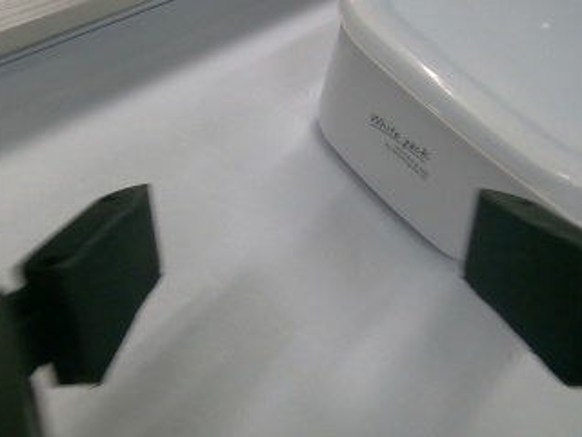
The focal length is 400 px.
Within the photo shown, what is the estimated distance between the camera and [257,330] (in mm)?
133

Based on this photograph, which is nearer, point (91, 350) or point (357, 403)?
point (91, 350)

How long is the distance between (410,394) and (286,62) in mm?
161

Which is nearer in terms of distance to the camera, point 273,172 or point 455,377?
point 455,377

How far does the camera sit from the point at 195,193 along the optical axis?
155 mm

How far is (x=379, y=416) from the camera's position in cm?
12.6

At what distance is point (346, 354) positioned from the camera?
13.4 cm

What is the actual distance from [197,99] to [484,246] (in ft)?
0.456

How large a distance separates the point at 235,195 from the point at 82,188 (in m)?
0.058

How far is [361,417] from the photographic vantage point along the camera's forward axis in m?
0.125

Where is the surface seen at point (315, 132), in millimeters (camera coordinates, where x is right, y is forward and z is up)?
(11, 182, 40)

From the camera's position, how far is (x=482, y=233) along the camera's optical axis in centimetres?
9.2

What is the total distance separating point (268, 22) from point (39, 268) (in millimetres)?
193

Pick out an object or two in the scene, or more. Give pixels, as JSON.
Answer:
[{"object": "container", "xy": [490, 110]}]

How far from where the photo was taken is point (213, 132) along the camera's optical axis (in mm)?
172

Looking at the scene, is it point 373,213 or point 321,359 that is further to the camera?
point 373,213

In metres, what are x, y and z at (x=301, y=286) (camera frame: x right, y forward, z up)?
(0.004, 0.144, -0.025)

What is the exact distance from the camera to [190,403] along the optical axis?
0.389 ft
